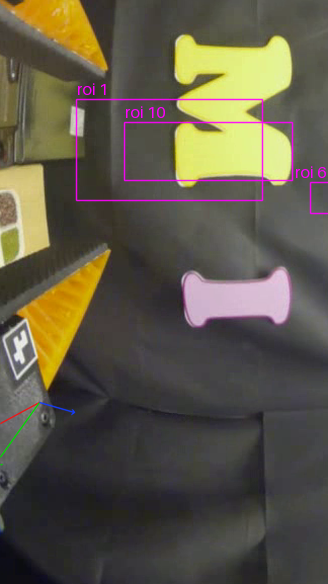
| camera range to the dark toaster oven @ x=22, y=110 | 36 cm |
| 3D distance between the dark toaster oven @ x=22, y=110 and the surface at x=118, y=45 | 40 cm |
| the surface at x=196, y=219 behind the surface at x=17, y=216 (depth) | 10 cm |
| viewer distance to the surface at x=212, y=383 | 94 cm |
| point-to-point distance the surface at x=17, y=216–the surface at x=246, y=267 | 61 cm |
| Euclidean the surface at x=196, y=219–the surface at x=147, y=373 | 51 cm |
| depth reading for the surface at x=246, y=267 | 76 cm |
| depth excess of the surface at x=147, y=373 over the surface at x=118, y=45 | 39 cm |
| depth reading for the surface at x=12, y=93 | 33 cm |
